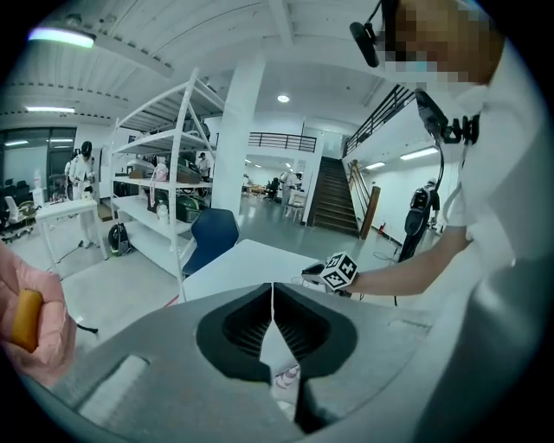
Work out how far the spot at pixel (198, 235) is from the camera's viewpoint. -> 112.2 centimetres
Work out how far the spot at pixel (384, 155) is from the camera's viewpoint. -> 310.5 centimetres
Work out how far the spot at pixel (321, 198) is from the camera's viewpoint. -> 360.0 centimetres
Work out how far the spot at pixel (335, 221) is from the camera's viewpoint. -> 314.3 centimetres
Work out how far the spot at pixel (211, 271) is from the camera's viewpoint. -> 62.0 centimetres
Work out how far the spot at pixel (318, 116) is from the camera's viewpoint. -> 495.7 centimetres
